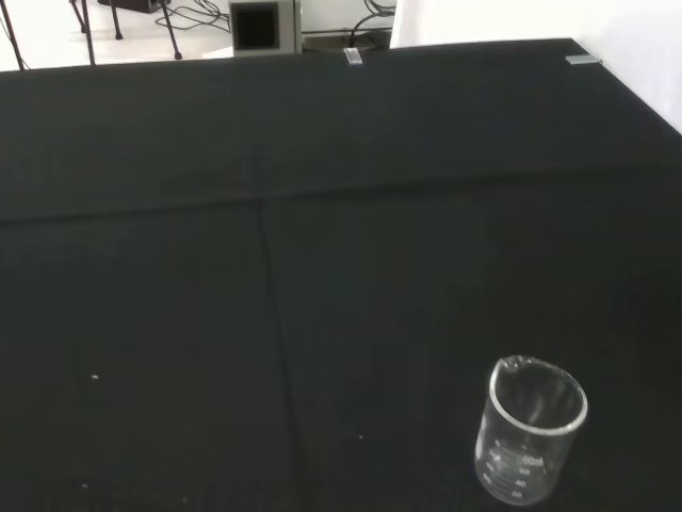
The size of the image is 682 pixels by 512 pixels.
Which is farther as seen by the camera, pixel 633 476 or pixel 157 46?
pixel 157 46

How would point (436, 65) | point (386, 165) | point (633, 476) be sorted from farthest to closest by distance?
point (436, 65)
point (386, 165)
point (633, 476)

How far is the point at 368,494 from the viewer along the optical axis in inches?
15.58

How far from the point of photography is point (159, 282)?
53.6cm

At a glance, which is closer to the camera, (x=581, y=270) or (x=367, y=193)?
(x=581, y=270)

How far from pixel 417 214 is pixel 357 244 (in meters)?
0.07

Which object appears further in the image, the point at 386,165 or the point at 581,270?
the point at 386,165

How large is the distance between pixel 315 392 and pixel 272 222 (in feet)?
0.66

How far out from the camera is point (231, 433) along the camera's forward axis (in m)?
0.43

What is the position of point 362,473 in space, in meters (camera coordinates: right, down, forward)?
(0.012, 0.134, 0.406)

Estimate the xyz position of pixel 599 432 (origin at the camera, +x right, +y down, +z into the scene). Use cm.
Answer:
(16.9, 11.6, 43.4)

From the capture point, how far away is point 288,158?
688 millimetres

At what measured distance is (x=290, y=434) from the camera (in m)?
0.43

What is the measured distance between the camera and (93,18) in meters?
2.80

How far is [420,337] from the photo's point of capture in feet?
1.63

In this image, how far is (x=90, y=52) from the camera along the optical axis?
8.014 ft

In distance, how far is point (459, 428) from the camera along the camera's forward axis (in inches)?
17.09

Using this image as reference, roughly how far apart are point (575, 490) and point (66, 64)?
8.313 ft

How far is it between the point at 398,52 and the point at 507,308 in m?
0.51

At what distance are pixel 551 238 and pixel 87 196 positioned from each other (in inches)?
17.13

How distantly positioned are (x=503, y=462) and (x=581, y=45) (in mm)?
758

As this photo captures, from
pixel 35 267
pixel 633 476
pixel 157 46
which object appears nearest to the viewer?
pixel 633 476

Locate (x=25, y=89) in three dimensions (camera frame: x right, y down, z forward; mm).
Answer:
(-383, -202, 789)
